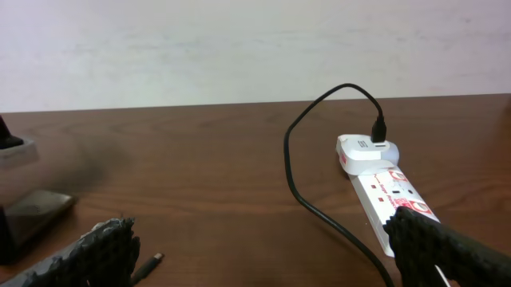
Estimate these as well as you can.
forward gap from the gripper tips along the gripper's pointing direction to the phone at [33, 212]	19.1 cm.
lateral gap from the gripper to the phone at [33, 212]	Left: 28.7 cm.
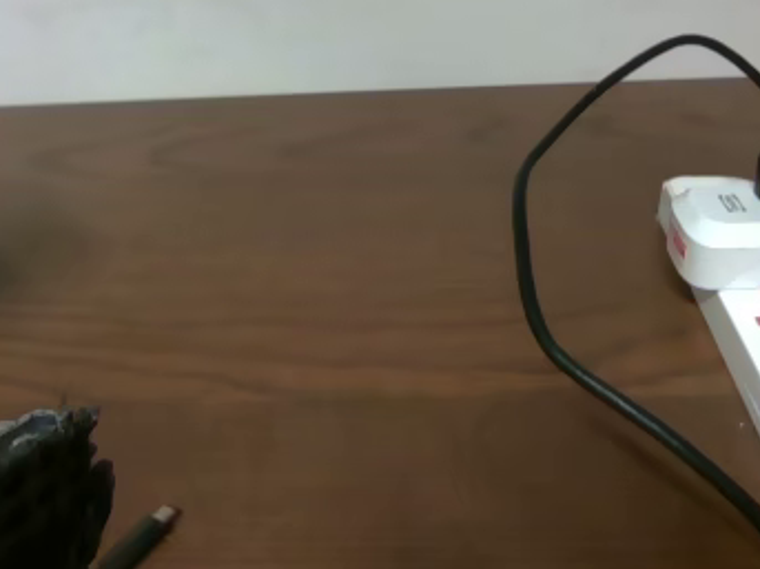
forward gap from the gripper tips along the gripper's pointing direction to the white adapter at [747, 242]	20.7 cm.
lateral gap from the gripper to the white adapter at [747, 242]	Right: 13.9 cm.
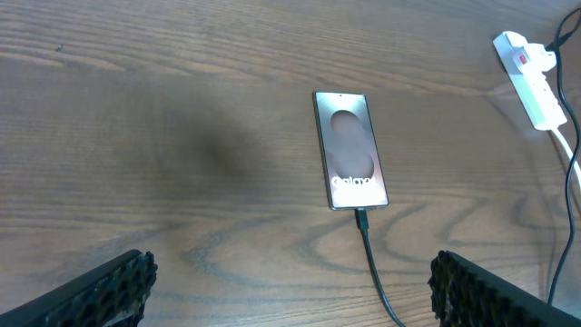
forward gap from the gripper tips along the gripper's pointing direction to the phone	26.3 cm.
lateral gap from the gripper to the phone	Right: 7.4 cm.
